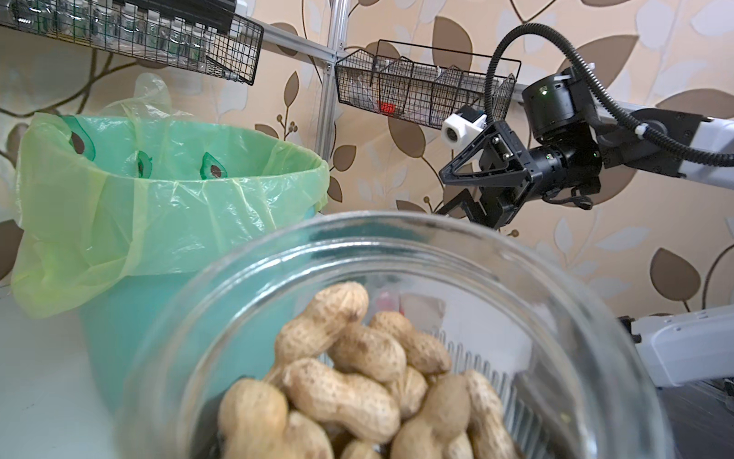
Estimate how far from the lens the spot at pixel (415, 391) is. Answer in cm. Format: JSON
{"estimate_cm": 6.8}
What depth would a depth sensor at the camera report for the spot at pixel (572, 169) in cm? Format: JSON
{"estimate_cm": 32.0}
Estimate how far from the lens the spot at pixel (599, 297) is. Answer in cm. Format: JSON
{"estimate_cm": 63.4}
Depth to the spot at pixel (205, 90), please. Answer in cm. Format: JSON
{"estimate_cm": 61.9}
